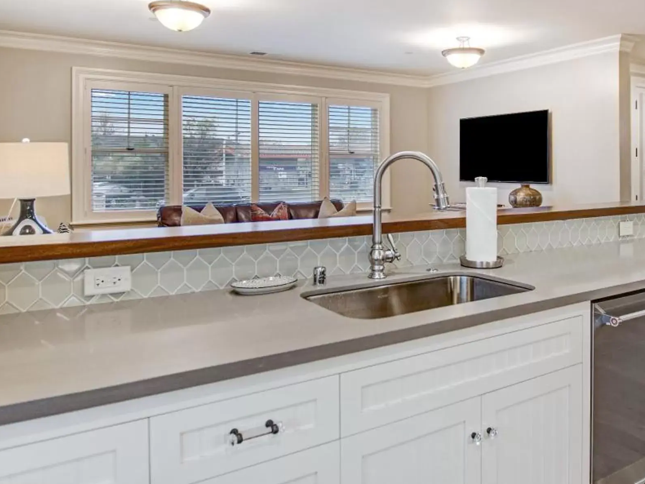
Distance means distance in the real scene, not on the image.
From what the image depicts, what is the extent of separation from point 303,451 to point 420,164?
6.30 meters

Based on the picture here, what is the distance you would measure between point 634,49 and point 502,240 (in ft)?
12.9

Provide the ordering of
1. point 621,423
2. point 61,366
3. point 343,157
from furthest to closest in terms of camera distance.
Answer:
point 343,157 > point 621,423 > point 61,366

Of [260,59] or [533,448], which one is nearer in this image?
[533,448]

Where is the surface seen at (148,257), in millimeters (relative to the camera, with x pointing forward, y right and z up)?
(1689, -515, -39)

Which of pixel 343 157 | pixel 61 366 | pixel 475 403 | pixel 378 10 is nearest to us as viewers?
pixel 61 366

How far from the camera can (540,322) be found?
5.24 feet

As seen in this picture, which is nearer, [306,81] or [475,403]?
[475,403]

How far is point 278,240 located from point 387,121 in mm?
5265

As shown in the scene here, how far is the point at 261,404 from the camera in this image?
118cm

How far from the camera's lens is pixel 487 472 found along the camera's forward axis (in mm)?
1551

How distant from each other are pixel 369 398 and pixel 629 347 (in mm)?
1043

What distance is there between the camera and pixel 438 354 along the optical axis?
55.4 inches

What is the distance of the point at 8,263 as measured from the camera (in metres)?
1.53

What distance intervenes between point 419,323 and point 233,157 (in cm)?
486

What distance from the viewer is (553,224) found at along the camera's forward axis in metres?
2.60

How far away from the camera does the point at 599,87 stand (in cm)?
486

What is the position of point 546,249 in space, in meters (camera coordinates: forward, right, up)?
(2.57, 1.08, -0.03)

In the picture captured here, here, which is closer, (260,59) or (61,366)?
(61,366)

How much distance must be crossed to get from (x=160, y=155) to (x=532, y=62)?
13.2 ft

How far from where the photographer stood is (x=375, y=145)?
6770 mm

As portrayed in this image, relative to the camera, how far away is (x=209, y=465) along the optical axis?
1138mm

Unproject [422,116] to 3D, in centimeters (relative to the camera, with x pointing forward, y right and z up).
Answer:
(710, 135, 169)
